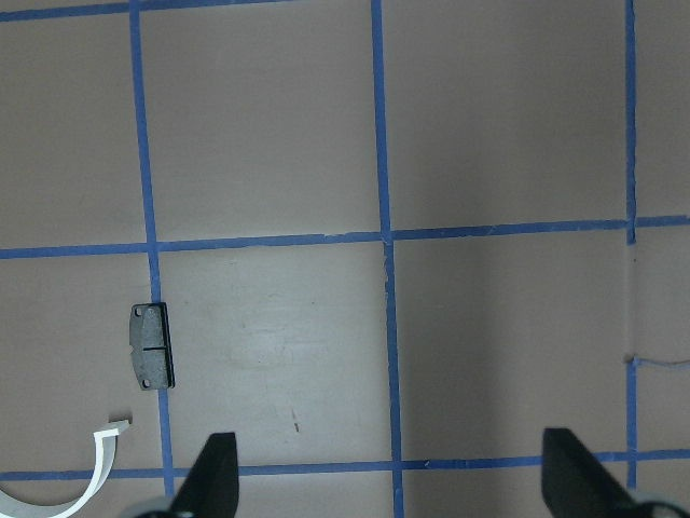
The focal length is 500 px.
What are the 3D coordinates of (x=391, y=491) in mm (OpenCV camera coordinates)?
(46, 241, 523)

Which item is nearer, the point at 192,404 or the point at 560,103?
the point at 560,103

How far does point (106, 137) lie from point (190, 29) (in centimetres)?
13.7

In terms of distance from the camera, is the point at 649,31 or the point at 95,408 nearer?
the point at 649,31

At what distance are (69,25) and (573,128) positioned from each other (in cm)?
51.2

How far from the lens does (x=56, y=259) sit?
51.6cm

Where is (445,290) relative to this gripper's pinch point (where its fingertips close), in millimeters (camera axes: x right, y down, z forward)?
(87, -27, 347)

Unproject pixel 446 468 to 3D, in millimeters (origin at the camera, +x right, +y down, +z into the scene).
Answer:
(103, 216, 520)

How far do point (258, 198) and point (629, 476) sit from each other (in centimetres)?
47.7

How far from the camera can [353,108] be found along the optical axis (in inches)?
19.57

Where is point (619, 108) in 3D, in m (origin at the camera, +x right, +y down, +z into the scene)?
(0.267, -0.150, 0.490)

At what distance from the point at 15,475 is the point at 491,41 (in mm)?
669

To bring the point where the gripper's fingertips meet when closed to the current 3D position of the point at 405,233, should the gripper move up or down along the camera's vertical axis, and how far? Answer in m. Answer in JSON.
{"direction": "up", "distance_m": 0.085}

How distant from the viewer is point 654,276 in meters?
0.50

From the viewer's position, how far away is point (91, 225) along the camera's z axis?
513mm

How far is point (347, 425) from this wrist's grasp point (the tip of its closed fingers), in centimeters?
37.7

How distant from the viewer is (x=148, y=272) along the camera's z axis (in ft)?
1.69

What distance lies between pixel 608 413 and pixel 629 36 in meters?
0.38

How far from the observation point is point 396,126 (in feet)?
1.63

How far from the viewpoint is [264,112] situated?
500 mm

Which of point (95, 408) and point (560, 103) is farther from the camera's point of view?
point (95, 408)

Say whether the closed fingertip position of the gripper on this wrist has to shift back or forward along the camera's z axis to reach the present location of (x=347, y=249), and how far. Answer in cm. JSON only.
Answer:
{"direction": "forward", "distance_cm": 34.7}

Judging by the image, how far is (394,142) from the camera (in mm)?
498

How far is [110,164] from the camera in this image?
508 millimetres

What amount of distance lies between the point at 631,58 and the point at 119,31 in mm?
506
